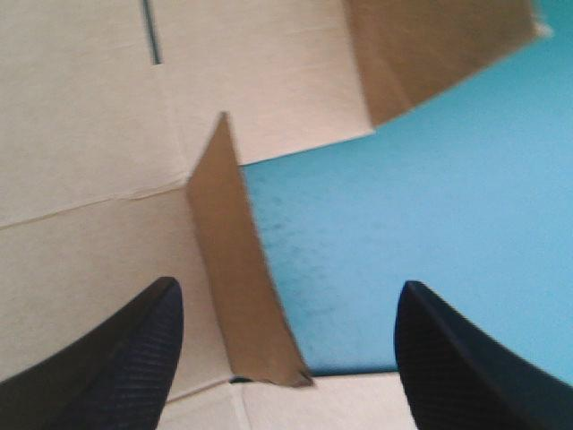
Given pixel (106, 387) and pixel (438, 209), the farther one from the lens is pixel (438, 209).
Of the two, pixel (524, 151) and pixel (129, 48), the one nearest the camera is pixel (129, 48).
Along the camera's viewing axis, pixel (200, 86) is 9.3in out.
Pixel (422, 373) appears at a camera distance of 4.0in.
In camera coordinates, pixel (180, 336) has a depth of 4.7in.
